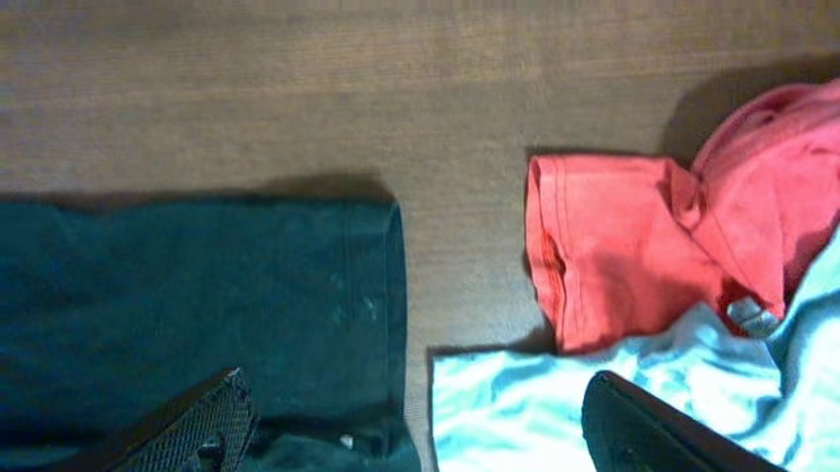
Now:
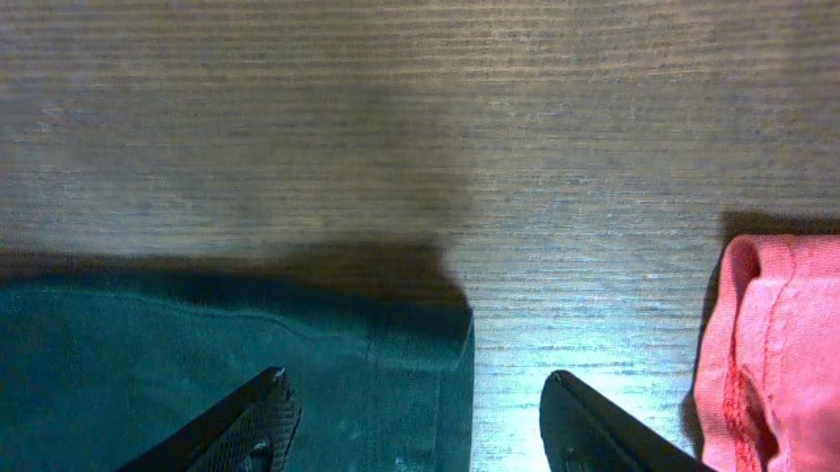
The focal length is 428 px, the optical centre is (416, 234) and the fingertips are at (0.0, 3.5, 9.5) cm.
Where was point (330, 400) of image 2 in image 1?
[326, 263]
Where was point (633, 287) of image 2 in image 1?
[484, 189]
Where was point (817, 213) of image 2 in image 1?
[570, 144]
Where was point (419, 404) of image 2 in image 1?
[375, 263]
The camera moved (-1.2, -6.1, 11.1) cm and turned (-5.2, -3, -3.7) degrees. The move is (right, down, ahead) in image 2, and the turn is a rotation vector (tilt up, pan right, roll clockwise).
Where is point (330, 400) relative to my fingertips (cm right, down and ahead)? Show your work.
Match in image 1: (326, 263)
Lens distortion: small
With the camera's turn undone = (326, 263) rotated by (5.2, 3, 3.7) degrees = (349, 219)
Disparity in y = 219 − 400 = -181 px
Pixels from centre = 219 − 234 = -15 px
Depth = (focal length × move down − pixels from centre × move ahead) ÷ disparity = (428 × (-6.1) − (-15) × 11.1) ÷ (-181) = (-2610.8 − (-166.5)) ÷ (-181) = -2444.3 ÷ (-181) = 13.5 cm
Right of the camera = (x − centre x) × depth ÷ focal length = (330 − 416) × 13.5 ÷ 428 = -2.7 cm
Down from the camera = (y − centre y) × depth ÷ focal length = (400 − 234) × 13.5 ÷ 428 = 5.2 cm
Offset = (right, down, depth) − fingertips = (-2.7, 5.2, 13.5) − (0.0, 3.5, 9.5) = (-2.7, 1.7, 4.0) cm
Would closing now pinch that exact spot? no
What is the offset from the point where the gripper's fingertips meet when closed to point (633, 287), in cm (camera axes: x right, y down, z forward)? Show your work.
Match in image 1: (484, 189)
Lens distortion: small
With the camera's turn undone = (484, 189) rotated by (5.2, 3, 3.7) degrees = (512, 154)
Disparity in y = 154 − 287 = -133 px
Pixels from centre = 154 − 234 = -80 px
Depth = (focal length × move down − pixels from centre × move ahead) ÷ disparity = (428 × (-6.1) − (-80) × 11.1) ÷ (-133) = (-2610.8 − (-888)) ÷ (-133) = -1722.8 ÷ (-133) = 13.0 cm
Right of the camera = (x − centre x) × depth ÷ focal length = (633 − 416) × 13.0 ÷ 428 = 6.6 cm
Down from the camera = (y − centre y) × depth ÷ focal length = (287 − 234) × 13.0 ÷ 428 = 1.6 cm
Offset = (right, down, depth) − fingertips = (6.6, 1.6, 13.0) − (0.0, 3.5, 9.5) = (6.6, -1.9, 3.5) cm
Would closing now pinch that exact spot? no
